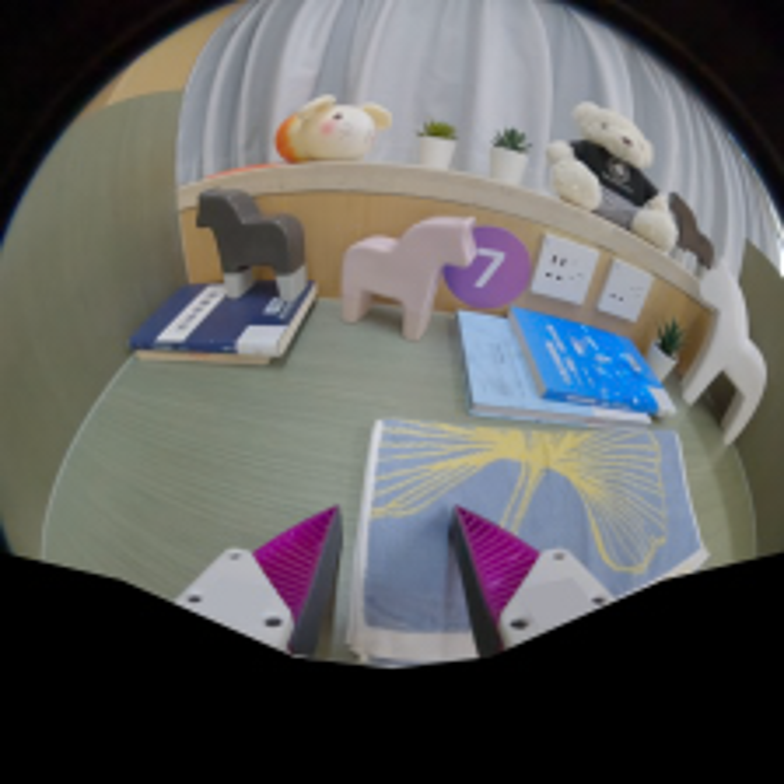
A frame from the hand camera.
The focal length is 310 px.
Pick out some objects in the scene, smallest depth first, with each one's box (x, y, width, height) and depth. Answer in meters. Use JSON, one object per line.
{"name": "dark gray horse figurine", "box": [196, 189, 112, 112], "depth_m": 0.288}
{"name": "light blue book", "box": [458, 312, 193, 115], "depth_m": 0.292}
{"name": "pink horse figurine", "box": [343, 217, 133, 123], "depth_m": 0.305}
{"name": "dark blue book", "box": [130, 280, 188, 84], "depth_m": 0.313}
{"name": "bright blue book", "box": [508, 308, 168, 108], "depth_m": 0.314}
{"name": "small potted plant", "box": [490, 126, 42, 60], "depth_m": 0.319}
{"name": "white power outlet", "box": [532, 234, 66, 70], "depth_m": 0.335}
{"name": "white power outlet", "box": [598, 259, 53, 63], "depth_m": 0.337}
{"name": "small potted plant", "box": [416, 122, 42, 46], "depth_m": 0.346}

